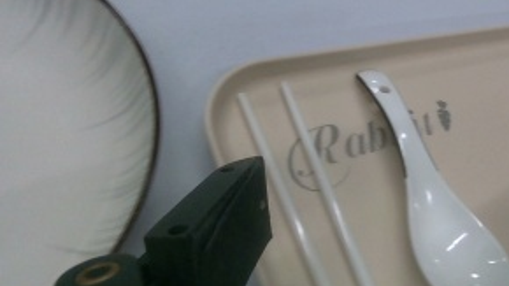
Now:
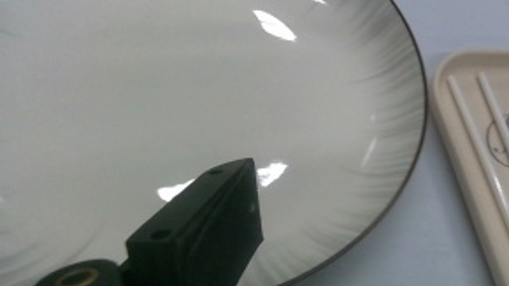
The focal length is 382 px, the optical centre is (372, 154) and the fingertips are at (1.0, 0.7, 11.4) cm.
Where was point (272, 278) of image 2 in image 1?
out of view
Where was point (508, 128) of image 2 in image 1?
[315, 145]
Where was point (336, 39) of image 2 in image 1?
[66, 73]
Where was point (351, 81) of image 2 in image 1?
[88, 125]
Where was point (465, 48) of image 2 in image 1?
[260, 57]
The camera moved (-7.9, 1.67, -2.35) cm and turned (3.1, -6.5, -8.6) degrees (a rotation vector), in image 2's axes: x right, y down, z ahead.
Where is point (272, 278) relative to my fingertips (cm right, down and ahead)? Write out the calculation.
In image 1: out of view, so can't triangulate
Estimated depth ≈ 12.9 cm
Right of the camera = (x - centre x) * depth / focal length = (272 - 372) * 12.9 / 382 = -3.4 cm
Down from the camera = (y - centre y) * depth / focal length = (278 - 154) * 12.9 / 382 = 4.2 cm
From the fingertips = (right, down, depth) - fingertips = (-3.4, 4.2, 12.9) - (1.0, 0.7, 11.4) = (-4.4, 3.5, 1.5) cm
Between the fingers? no
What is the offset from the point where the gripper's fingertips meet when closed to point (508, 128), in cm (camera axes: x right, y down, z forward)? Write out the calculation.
In image 1: (315, 145)
Lens distortion: small
Corrected for the turn = (315, 145) rotated by (-3.1, 6.5, 8.6) degrees = (359, 160)
Shift in x = 359 - 508 = -149 px
Pixels from centre = 359 - 372 = -13 px
Depth = (focal length * move right - pixels from centre * move ahead) / shift = (382 * (-7.9) - (-13) * (-2.35)) / (-149) = (-3017.8 - 30.55) / (-149) = -3048.35 / (-149) = 20.5 cm
Right of the camera = (x - centre x) * depth / focal length = (508 - 372) * 20.5 / 382 = 7.3 cm
Down from the camera = (y - centre y) * depth / focal length = (128 - 154) * 20.5 / 382 = -1.4 cm
From the fingertips = (right, down, depth) - fingertips = (7.3, -1.4, 20.5) - (1.0, 0.7, 11.4) = (6.3, -2.1, 9.1) cm
Between the fingers? no
